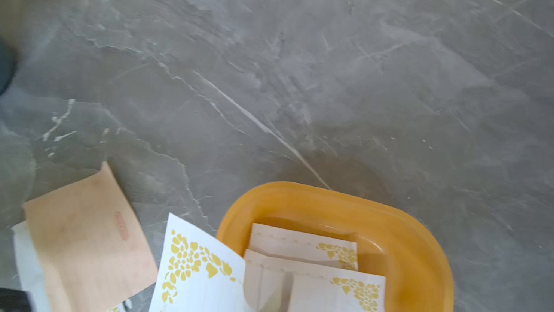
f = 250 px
- approx. length of the stationery paper at (281, 243) (cm): 9.8
